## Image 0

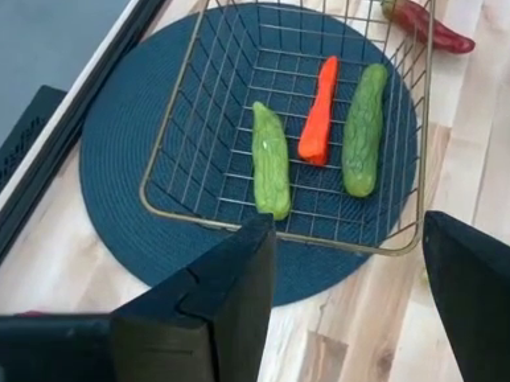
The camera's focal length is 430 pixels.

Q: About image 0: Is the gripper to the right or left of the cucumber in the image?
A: left
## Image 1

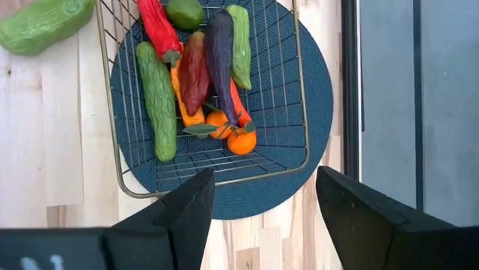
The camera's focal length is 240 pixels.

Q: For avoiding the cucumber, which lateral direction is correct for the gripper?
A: right
